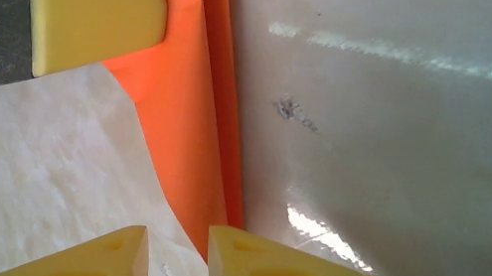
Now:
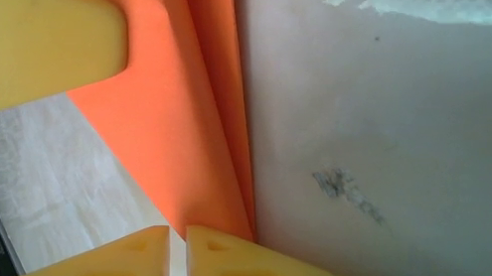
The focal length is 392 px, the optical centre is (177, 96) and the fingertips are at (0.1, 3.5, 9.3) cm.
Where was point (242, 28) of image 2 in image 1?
[233, 7]
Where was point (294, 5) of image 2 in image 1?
out of view
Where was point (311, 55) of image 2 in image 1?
[277, 25]
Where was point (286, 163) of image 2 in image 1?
[255, 99]
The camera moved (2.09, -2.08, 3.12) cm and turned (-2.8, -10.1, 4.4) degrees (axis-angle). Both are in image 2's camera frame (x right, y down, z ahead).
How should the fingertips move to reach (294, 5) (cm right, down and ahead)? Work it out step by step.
Same point in image 1: out of view, so can't triangulate
Depth ≈ 7.5 cm
Right of the camera = (x - centre x) * depth / focal length = (294 - 177) * 7.5 / 392 = 2.2 cm
Down from the camera = (y - centre y) * depth / focal length = (5 - 96) * 7.5 / 392 = -1.7 cm
Offset = (right, down, depth) - fingertips = (2.2, -1.7, 7.5) - (0.1, 3.5, 9.3) = (2.1, -5.2, -1.8) cm
Would the fingertips close on that exact spot? no
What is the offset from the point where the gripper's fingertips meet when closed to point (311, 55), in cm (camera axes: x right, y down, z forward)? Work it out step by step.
Same point in image 1: (277, 25)
Lens distortion: small
With the camera's turn undone = (277, 25) rotated by (2.8, 10.1, -4.4) degrees = (349, -11)
Shift in y = -11 - 55 = -66 px
Pixels from centre = -11 - 96 = -107 px
Depth = (focal length * move down - pixels from centre * move ahead) / shift = (392 * (-2.08) - (-107) * 3.12) / (-66) = (-815.36 - (-333.84)) / (-66) = -481.52 / (-66) = 7.3 cm
Right of the camera = (x - centre x) * depth / focal length = (311 - 177) * 7.3 / 392 = 2.5 cm
Down from the camera = (y - centre y) * depth / focal length = (55 - 96) * 7.3 / 392 = -0.8 cm
Offset = (right, down, depth) - fingertips = (2.5, -0.8, 7.3) - (0.1, 3.5, 9.3) = (2.4, -4.3, -2.0) cm
Would the fingertips close on that exact spot? no
